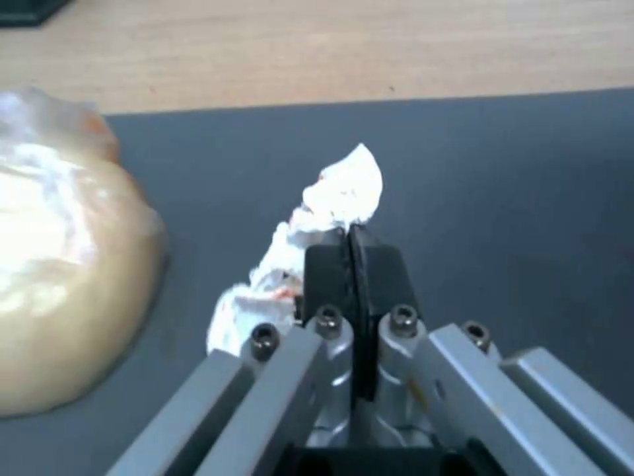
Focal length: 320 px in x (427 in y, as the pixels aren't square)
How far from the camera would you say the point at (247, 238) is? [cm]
Approx. 15.8 centimetres.
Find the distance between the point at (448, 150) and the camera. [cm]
Approx. 19.7 centimetres.
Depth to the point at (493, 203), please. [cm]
Approx. 17.3 centimetres.
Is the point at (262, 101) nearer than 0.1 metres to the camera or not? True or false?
False.
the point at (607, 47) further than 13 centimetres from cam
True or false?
True.
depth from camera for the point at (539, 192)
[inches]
Approx. 7.0 inches.
